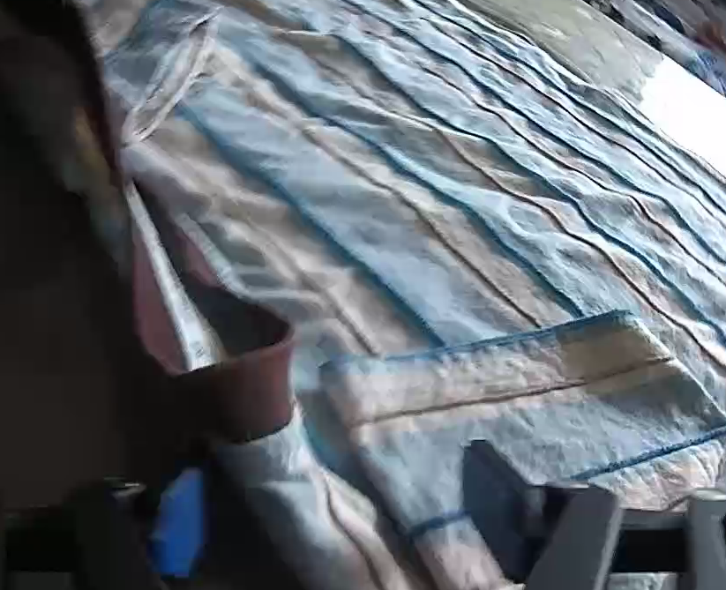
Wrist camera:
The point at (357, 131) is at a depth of 30.6 cm.
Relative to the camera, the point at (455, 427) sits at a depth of 19.9 cm.
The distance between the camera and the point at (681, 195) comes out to 36.7 cm.
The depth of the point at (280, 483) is 16.0 cm.
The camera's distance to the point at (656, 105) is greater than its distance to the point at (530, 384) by 24.7 cm.
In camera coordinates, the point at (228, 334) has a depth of 19.9 cm.
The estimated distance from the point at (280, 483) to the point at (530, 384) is 10.4 cm.
